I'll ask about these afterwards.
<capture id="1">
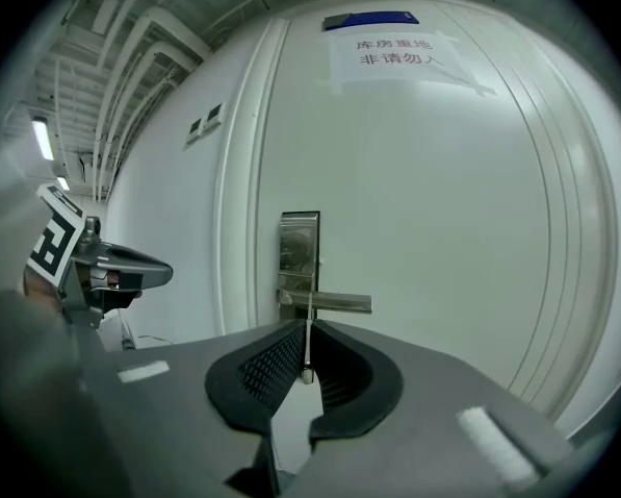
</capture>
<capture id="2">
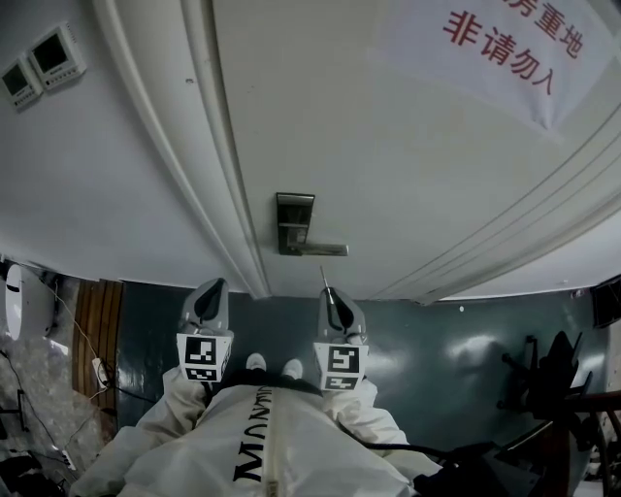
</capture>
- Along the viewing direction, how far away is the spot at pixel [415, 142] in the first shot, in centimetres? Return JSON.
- {"estimate_cm": 18.0}
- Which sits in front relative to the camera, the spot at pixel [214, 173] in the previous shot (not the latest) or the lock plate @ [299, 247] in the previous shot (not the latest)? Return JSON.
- {"estimate": "lock plate @ [299, 247] in the previous shot (not the latest)"}
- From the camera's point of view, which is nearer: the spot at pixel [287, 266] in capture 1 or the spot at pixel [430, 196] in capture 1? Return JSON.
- {"estimate": "spot at pixel [430, 196] in capture 1"}
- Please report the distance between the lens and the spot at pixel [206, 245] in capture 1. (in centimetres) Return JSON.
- {"estimate_cm": 34.8}
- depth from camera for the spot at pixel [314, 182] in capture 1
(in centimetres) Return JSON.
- {"estimate_cm": 24.2}
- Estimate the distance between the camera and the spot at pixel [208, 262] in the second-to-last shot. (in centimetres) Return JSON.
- {"estimate_cm": 34.6}
